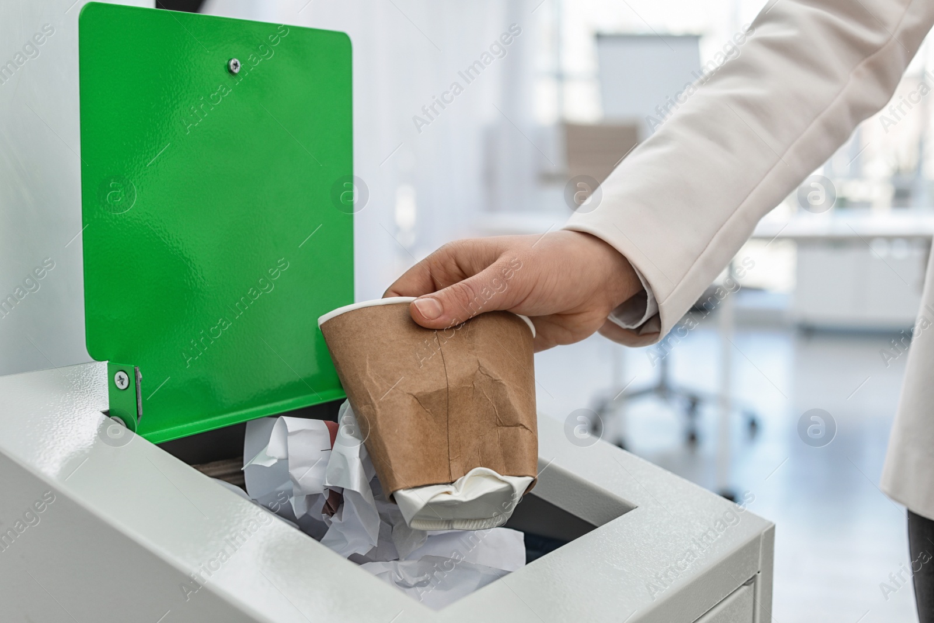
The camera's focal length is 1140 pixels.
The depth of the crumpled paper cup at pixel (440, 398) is 58.5cm.
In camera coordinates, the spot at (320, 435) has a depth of 64.6cm.
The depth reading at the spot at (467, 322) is 61.5cm.
